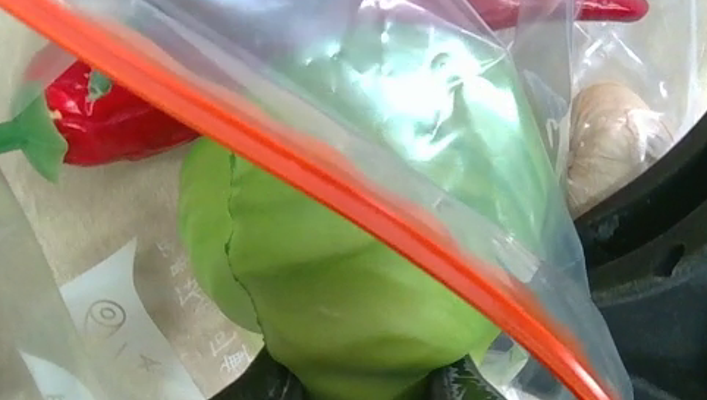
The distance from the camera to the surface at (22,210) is 159 millimeters.
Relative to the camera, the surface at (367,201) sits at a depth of 95 millimeters.
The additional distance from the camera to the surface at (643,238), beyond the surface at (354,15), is 53 millimeters.
